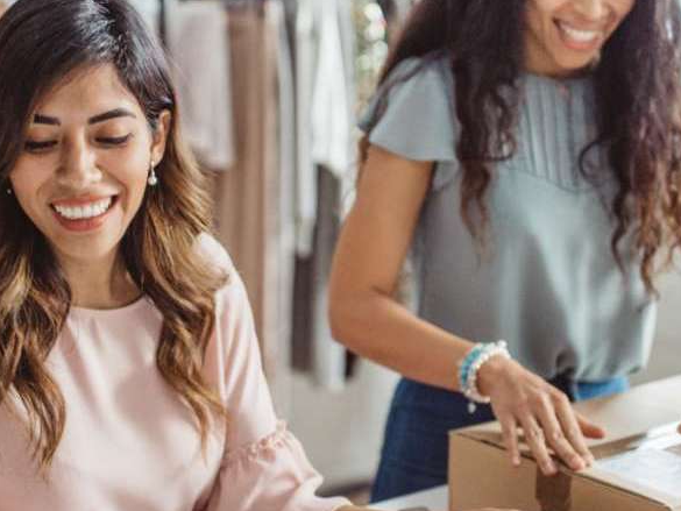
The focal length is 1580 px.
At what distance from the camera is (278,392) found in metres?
3.88

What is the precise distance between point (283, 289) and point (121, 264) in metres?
1.99

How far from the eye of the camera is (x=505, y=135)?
2032 millimetres

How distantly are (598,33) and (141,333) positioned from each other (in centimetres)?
75

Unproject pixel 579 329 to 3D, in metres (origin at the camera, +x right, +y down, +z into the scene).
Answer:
(0.31, 0.10, 2.08)

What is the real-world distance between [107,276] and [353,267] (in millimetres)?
458

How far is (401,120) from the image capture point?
80.1 inches

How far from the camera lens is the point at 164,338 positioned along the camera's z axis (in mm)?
1638

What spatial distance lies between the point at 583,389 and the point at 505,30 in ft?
1.62

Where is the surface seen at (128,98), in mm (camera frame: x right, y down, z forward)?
(-212, -157, 1579)

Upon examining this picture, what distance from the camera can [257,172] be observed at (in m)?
3.57

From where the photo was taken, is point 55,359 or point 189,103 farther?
point 189,103

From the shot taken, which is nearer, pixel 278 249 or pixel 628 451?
pixel 628 451

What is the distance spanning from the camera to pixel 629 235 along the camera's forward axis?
2.10m

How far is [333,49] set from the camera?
360 cm

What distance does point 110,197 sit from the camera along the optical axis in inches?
61.7

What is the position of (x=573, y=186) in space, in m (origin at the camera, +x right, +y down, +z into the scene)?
(0.31, -0.09, 2.08)

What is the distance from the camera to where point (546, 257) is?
6.76ft

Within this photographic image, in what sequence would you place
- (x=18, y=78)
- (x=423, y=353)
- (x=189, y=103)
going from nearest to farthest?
(x=18, y=78) → (x=423, y=353) → (x=189, y=103)

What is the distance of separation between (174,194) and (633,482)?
568mm

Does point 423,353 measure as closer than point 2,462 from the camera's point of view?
No

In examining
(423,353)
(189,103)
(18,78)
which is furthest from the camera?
(189,103)

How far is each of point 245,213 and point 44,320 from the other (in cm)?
204
